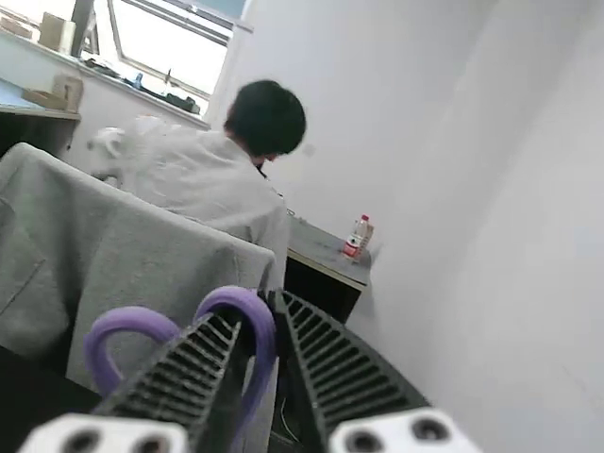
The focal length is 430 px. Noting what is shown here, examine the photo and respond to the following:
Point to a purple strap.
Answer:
(124, 326)

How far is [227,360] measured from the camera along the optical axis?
9.9cm

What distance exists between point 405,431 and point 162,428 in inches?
1.67

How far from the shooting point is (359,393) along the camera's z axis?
8.7 centimetres

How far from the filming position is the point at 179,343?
0.101m

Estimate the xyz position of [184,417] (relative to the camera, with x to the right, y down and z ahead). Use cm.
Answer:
(-2.1, 3.7, 8.2)

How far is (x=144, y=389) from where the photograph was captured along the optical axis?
87 mm

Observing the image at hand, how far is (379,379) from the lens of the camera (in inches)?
3.56

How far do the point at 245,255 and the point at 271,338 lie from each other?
523 mm

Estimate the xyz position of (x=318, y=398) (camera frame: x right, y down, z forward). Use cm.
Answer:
(0.5, 3.6, 8.7)

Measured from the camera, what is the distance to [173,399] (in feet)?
0.282

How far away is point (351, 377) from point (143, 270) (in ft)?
1.913

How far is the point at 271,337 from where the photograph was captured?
11.6 cm

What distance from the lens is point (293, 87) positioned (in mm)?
2142
